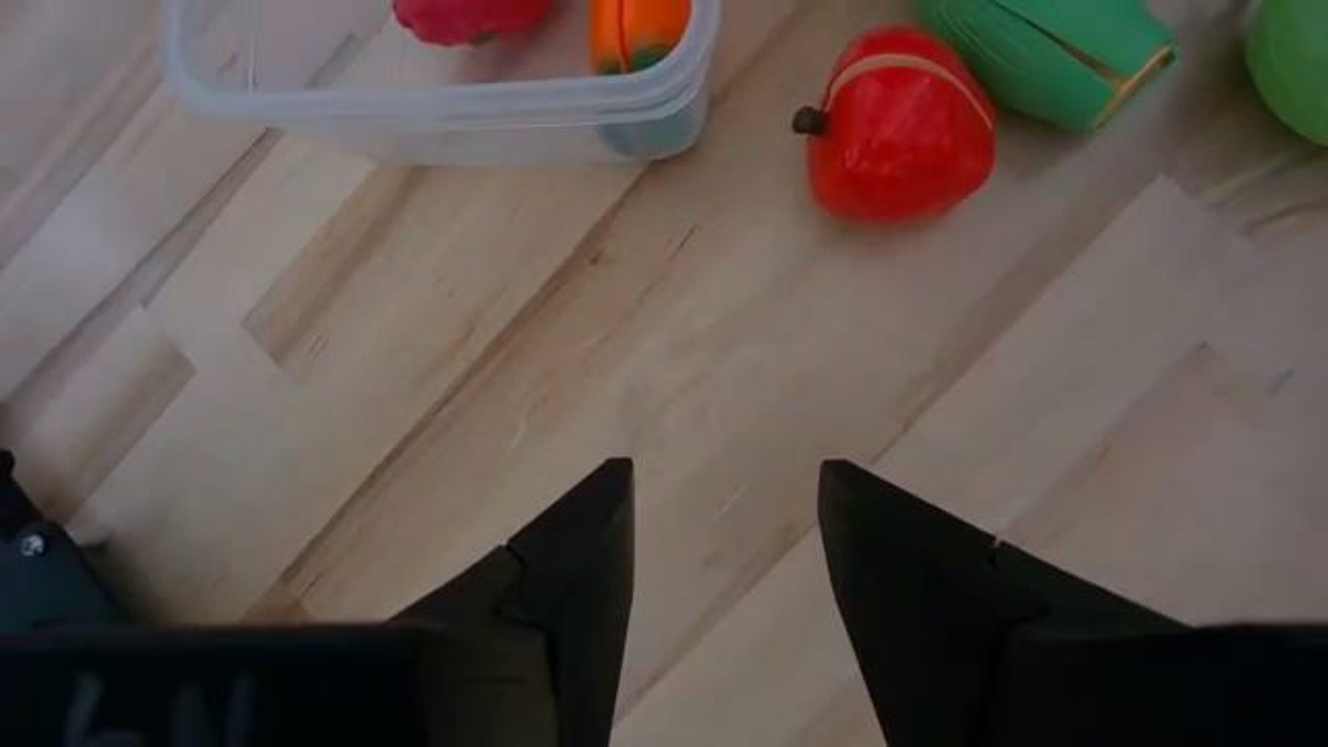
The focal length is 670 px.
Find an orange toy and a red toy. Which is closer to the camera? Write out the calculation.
Orange toy: pixel (619, 54), depth ≈ 22.9 cm
Red toy: pixel (901, 135), depth ≈ 20.0 cm
Comparison: 20.0 < 22.9
Closer to the camera: red toy
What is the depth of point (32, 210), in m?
0.321
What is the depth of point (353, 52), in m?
0.294
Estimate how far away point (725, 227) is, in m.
0.257
